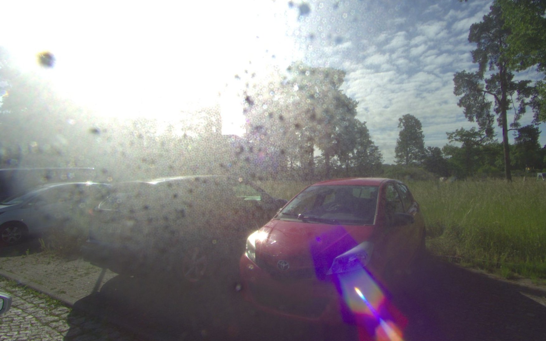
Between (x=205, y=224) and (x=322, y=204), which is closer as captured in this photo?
(x=205, y=224)

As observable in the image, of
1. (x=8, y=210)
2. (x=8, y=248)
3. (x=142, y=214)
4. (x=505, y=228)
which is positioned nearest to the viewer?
(x=142, y=214)

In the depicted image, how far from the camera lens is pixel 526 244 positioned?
5.09m

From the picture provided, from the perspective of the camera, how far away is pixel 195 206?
14.6 feet

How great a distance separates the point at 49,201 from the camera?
860cm

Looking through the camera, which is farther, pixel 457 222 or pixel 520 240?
pixel 457 222

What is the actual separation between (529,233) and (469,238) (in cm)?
98

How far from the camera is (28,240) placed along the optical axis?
8336 mm

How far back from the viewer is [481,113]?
3893 cm

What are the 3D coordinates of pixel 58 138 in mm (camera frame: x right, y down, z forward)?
(-30061, -4255, 44392)

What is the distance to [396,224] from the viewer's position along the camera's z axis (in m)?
3.56

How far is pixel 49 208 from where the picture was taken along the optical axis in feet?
28.1

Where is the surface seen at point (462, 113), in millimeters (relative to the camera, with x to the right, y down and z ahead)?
(25152, -7249, 40019)

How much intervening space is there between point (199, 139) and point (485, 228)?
237 feet

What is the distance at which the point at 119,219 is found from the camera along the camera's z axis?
4226mm

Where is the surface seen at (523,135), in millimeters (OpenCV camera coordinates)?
(27923, -3708, 33293)

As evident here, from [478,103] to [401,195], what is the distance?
44394 mm

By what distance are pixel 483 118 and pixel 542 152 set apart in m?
7.90

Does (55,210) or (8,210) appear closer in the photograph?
(8,210)

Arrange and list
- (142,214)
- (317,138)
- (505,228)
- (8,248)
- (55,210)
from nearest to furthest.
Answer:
(142,214)
(505,228)
(8,248)
(55,210)
(317,138)

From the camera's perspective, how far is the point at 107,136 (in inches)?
2565

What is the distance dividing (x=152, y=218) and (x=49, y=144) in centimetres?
4752

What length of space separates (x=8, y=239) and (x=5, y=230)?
22 cm
